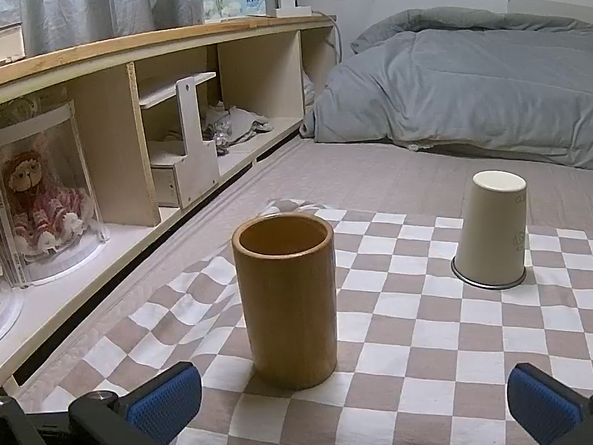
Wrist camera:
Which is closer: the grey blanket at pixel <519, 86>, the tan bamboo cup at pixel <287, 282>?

The tan bamboo cup

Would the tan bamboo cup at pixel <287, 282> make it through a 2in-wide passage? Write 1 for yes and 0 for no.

0

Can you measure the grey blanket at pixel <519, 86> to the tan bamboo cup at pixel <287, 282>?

0.98m

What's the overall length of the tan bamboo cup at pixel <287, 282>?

0.13m

